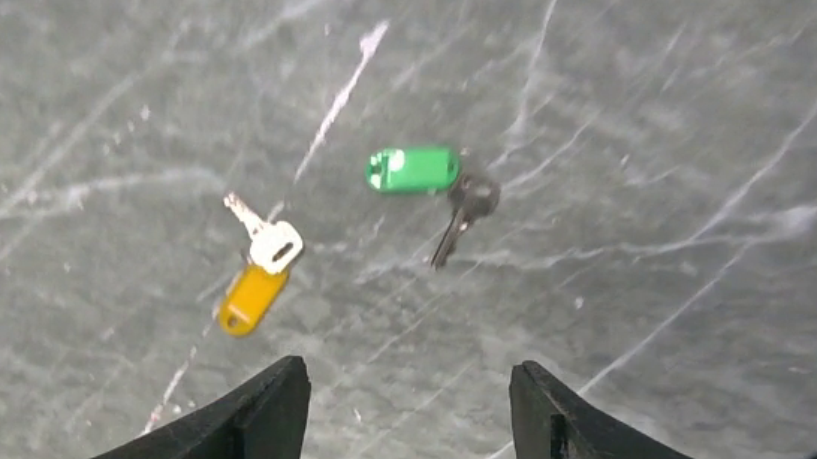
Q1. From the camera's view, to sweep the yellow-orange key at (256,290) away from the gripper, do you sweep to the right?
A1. no

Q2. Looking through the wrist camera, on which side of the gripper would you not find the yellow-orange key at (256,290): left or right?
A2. right

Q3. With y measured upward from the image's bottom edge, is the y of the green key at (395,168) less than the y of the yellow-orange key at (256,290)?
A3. no

